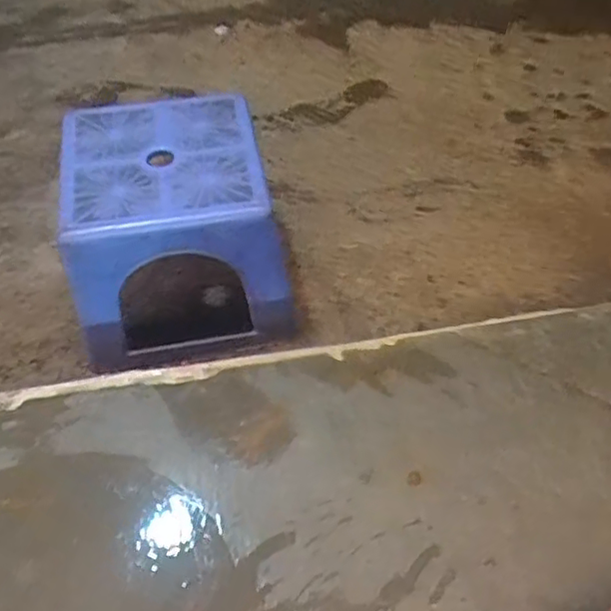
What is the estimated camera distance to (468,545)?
49.6 cm

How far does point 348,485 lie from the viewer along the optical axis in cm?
52.3

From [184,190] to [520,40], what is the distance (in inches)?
33.86

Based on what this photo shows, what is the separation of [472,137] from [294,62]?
360 millimetres

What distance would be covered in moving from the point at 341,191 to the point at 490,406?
1.556 ft

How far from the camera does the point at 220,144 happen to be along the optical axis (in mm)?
693

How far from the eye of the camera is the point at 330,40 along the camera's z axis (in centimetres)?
138.3

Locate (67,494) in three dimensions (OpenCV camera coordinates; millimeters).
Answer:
(-196, 156, 517)

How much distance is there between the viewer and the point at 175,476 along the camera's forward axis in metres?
0.529

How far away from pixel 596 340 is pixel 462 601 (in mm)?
292

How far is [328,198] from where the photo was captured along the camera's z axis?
3.090 feet

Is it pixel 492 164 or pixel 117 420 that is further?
pixel 492 164

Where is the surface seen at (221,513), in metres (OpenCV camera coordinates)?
(-0.069, 0.169, 0.510)

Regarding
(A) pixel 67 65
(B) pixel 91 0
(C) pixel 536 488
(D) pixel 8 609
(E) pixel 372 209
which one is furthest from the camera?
(B) pixel 91 0

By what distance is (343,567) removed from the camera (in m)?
0.485

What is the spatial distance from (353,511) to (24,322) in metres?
0.511

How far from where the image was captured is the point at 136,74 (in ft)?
3.917

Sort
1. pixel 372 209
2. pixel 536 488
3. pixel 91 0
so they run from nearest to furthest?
pixel 536 488
pixel 372 209
pixel 91 0

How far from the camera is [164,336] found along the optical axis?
2.678ft

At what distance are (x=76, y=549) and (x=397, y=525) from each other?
10.08 inches

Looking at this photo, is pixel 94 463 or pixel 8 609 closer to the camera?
pixel 8 609

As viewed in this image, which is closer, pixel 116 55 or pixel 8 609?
pixel 8 609

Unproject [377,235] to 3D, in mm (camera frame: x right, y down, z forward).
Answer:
(104, -101, 900)
